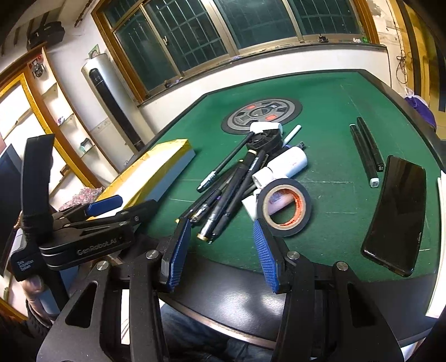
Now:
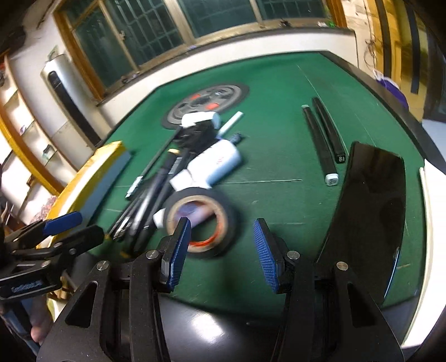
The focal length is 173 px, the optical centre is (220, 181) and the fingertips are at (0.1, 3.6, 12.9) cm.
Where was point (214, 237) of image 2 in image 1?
[295, 219]
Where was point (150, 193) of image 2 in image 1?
[232, 184]
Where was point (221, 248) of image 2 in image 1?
[299, 229]
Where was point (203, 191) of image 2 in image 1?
[291, 182]
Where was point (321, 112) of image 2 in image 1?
[364, 130]
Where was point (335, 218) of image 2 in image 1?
[376, 211]
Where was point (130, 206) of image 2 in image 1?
[207, 195]
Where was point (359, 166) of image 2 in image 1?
[393, 174]
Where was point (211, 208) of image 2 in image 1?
[293, 197]
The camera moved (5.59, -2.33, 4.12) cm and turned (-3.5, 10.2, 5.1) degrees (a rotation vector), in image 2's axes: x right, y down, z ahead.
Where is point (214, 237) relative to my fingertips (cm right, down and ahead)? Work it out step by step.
In image 1: (295, 219)
Lens distortion: too large to triangulate
Estimated depth ≈ 14.1 cm
Right of the camera = (x - centre x) · depth / focal length = (214 - 220) · 14.1 / 173 = -0.5 cm
Down from the camera = (y - centre y) · depth / focal length = (237 - 181) · 14.1 / 173 = 4.6 cm
Offset = (right, down, depth) - fingertips = (-0.5, 4.6, 14.1) - (0.1, 3.6, 12.9) = (-0.6, 1.0, 1.2) cm
Would closing now pinch that exact spot? maybe
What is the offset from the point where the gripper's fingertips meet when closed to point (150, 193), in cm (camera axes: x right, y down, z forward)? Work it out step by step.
In image 1: (232, 184)
Lens distortion: too large to triangulate
Estimated depth ≈ 19.6 cm
Right of the camera ≈ -8.5 cm
Down from the camera ≈ 1.4 cm
Offset = (right, down, depth) - fingertips = (-8.5, 1.4, 19.6) - (0.1, 3.6, 12.9) = (-8.6, -2.2, 6.7) cm
Would closing now pinch that exact spot? no
